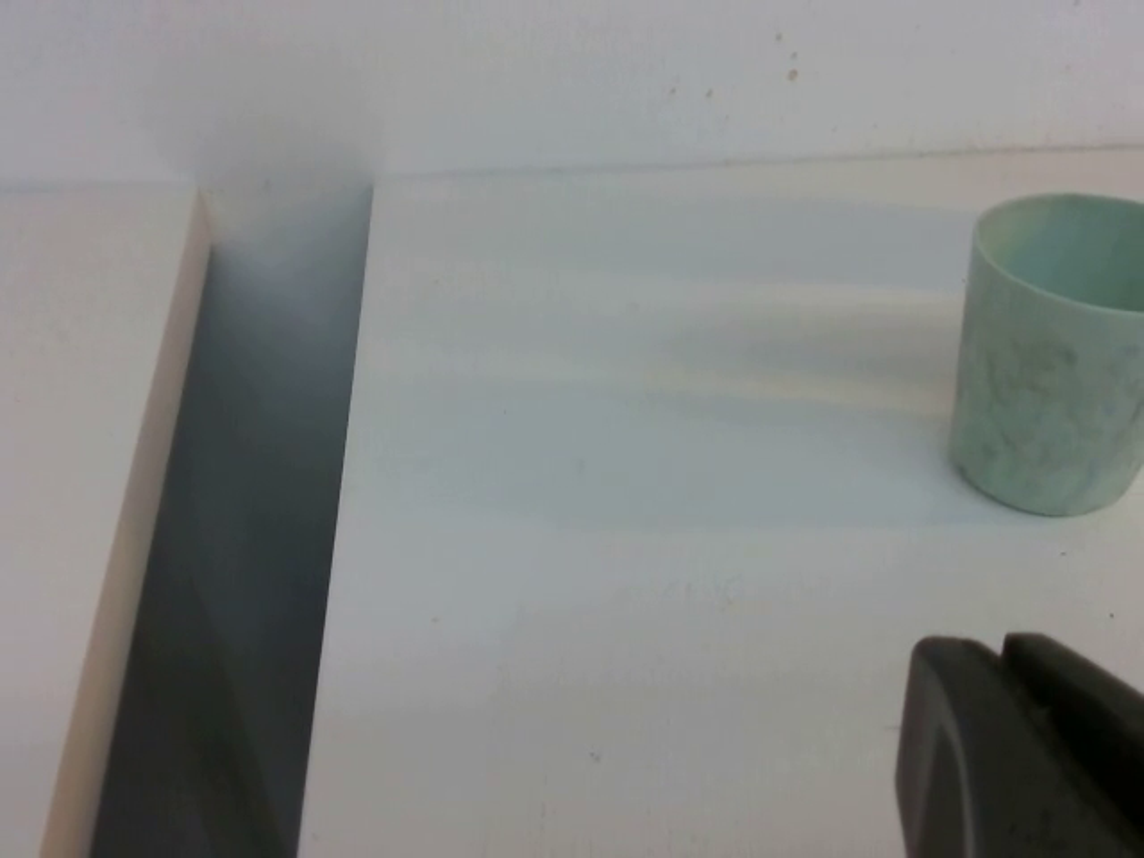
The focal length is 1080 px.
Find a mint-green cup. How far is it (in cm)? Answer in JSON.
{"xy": [1046, 437], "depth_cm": 34.1}
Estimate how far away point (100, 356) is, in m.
0.484
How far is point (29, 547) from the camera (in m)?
0.383
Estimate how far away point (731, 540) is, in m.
0.362
